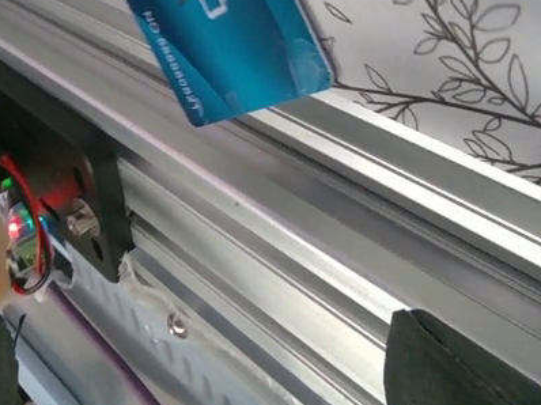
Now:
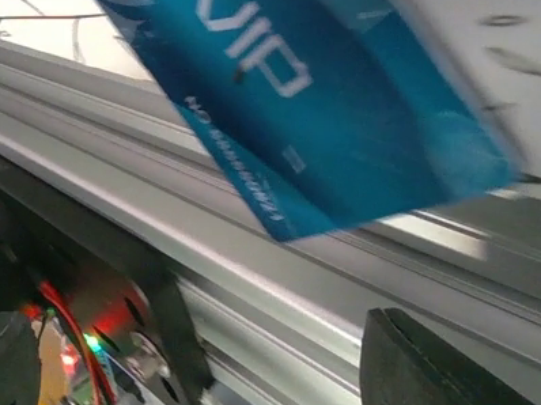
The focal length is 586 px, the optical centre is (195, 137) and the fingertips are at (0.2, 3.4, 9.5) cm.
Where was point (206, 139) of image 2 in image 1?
[154, 44]
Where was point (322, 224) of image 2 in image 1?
[223, 114]
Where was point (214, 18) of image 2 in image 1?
out of view
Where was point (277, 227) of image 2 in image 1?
[194, 115]
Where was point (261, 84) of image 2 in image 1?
[196, 8]
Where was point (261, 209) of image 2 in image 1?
[186, 101]
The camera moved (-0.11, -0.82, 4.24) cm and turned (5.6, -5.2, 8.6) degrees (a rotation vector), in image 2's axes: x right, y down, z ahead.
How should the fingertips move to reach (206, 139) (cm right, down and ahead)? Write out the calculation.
In image 1: (154, 44)
Lens distortion: small
Without the rotation = (154, 44) rotated by (-5.6, 5.2, -8.6) degrees = (198, 105)
Disparity in y = 105 - 139 = -34 px
Pixels from centre = 105 - 137 = -32 px
Depth = (focal length * move down - pixels from centre * move ahead) / disparity = (586 * (-0.82) - (-32) * 4.24) / (-34) = (-480.52 - (-135.68)) / (-34) = -344.84 / (-34) = 10.1 cm
Right of the camera = (x - centre x) * depth / focal length = (206 - 195) * 10.1 / 586 = 0.2 cm
Down from the camera = (y - centre y) * depth / focal length = (139 - 137) * 10.1 / 586 = 0.0 cm
From the fingertips = (right, down, depth) - fingertips = (0.2, 0.0, 10.1) - (0.2, 3.4, 9.5) = (0.0, -3.4, 0.6) cm
Would closing now pinch that exact spot? no
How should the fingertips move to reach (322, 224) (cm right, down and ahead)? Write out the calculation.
In image 1: (223, 114)
Lens distortion: small
Without the rotation = (223, 114) rotated by (-5.6, 5.2, -8.6) degrees = (277, 163)
Disparity in y = 163 - 224 = -61 px
Pixels from centre = 163 - 137 = 26 px
Depth = (focal length * move down - pixels from centre * move ahead) / disparity = (586 * (-0.82) - 26 * 4.24) / (-61) = (-480.52 - 110.24) / (-61) = -590.76 / (-61) = 9.7 cm
Right of the camera = (x - centre x) * depth / focal length = (322 - 195) * 9.7 / 586 = 2.1 cm
Down from the camera = (y - centre y) * depth / focal length = (224 - 137) * 9.7 / 586 = 1.4 cm
From the fingertips = (right, down, depth) - fingertips = (2.1, 1.4, 9.7) - (0.2, 3.4, 9.5) = (1.9, -2.0, 0.2) cm
Would closing now pinch that exact spot? maybe
